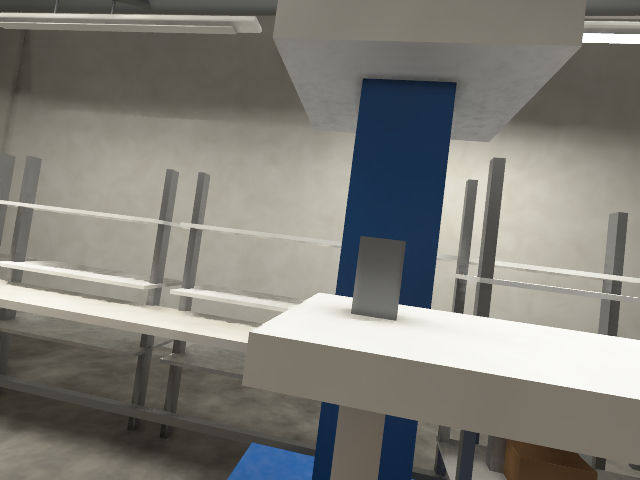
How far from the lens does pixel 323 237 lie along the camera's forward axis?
3.989 m

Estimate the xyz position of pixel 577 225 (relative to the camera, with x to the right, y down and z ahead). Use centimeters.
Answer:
(271.1, -15.3, 357.6)

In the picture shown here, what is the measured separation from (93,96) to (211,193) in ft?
7.277

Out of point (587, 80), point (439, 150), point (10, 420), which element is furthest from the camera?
point (587, 80)

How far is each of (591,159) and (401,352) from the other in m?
4.520

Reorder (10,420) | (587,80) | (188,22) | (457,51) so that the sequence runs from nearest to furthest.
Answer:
1. (457,51)
2. (10,420)
3. (188,22)
4. (587,80)

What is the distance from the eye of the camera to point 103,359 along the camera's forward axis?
11.690 ft

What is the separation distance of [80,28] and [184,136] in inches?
57.46

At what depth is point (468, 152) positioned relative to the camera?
3.795 m

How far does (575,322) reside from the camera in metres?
3.521

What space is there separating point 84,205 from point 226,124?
2.206m

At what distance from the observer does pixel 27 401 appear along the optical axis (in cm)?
256.1

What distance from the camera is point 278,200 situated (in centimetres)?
410.3

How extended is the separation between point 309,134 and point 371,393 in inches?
163.22

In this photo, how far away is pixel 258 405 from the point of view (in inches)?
117.42

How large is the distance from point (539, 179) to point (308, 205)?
2543 millimetres

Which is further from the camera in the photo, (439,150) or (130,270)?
(130,270)

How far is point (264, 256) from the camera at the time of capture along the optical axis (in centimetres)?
408.6

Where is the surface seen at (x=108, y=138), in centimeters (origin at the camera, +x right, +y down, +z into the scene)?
(-281.7, -135.2, 452.4)

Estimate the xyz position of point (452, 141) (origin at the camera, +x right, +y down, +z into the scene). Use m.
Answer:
(1.494, -1.110, 3.830)

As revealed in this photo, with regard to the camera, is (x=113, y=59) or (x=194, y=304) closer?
(x=194, y=304)

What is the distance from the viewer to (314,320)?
0.250 metres

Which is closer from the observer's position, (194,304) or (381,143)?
(381,143)
